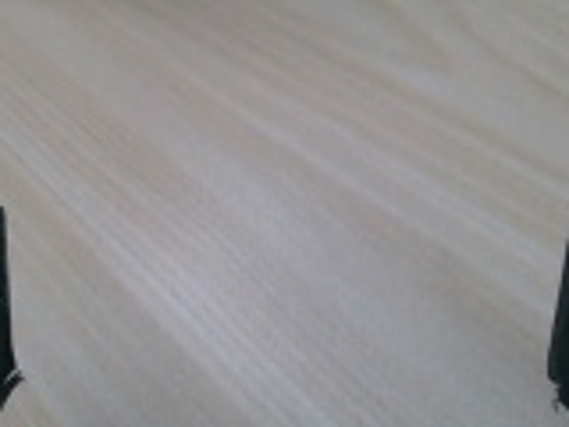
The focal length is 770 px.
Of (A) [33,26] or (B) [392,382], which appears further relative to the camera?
(A) [33,26]

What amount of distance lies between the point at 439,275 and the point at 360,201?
0.025 meters

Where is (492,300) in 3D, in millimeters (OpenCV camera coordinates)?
(42, 18, 165)

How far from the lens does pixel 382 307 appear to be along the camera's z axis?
162 millimetres

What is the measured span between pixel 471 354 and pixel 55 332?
84 mm

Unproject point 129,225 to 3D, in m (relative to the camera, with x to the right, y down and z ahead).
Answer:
(-0.035, 0.003, 0.172)

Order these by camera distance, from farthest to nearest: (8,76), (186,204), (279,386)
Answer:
(8,76), (186,204), (279,386)

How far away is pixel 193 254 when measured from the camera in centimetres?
16.8

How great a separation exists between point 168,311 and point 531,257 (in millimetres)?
78

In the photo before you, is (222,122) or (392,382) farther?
(222,122)

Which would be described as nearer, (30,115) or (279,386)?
(279,386)

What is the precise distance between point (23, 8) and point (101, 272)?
0.099 m

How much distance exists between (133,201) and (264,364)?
0.166 ft

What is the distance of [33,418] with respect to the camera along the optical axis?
14.5 cm

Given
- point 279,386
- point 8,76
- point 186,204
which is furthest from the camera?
point 8,76

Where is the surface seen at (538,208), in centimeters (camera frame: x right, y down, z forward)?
(5.6, -0.1, 18.0)

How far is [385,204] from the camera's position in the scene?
0.179m

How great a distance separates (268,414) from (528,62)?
0.396 feet

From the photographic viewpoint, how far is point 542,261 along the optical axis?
17.1 centimetres

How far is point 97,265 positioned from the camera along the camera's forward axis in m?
0.166

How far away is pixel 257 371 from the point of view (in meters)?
0.153

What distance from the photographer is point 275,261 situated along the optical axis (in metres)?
0.168

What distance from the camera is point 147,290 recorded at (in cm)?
16.3
